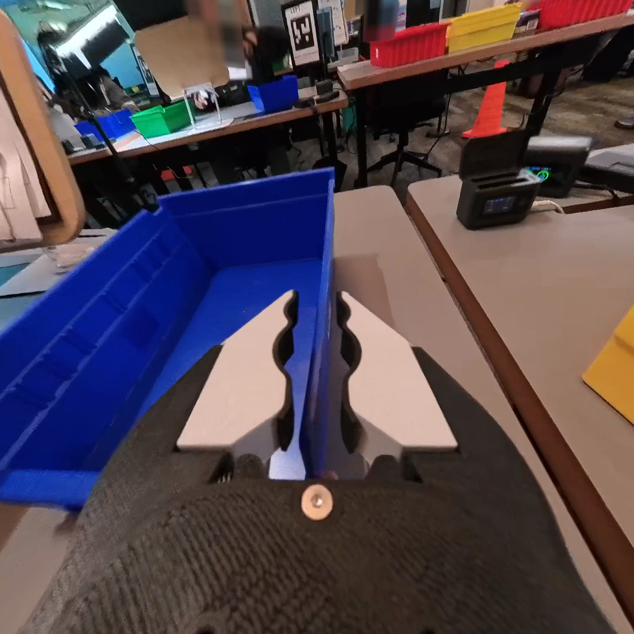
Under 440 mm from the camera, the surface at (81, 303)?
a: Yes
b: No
a
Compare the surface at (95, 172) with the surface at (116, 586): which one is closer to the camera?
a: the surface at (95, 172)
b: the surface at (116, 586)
b
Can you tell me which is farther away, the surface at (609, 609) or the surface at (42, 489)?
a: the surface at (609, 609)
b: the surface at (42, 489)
b
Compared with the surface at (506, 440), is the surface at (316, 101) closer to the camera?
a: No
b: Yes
a
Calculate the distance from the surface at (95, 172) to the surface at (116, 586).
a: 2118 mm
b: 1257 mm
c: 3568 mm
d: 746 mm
a
